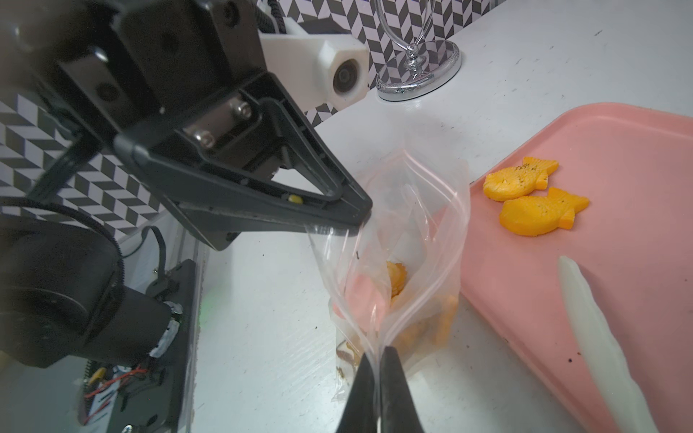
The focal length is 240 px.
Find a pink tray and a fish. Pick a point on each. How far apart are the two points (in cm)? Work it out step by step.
Pink tray: pixel (622, 149), depth ≈ 20.8 cm
Fish: pixel (511, 182), depth ≈ 20.6 cm
Gap in the image plane ≈ 10.0 cm
Depth gap = 20.8 - 20.6 = 0.2 cm
Straight-line distance = sqrt(gap in the image plane^2 + depth gap^2) = sqrt(10.0^2 + 0.2^2) = 10.0 cm
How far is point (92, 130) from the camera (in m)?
0.089
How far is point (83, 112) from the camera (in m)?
0.087
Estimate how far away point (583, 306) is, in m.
0.144
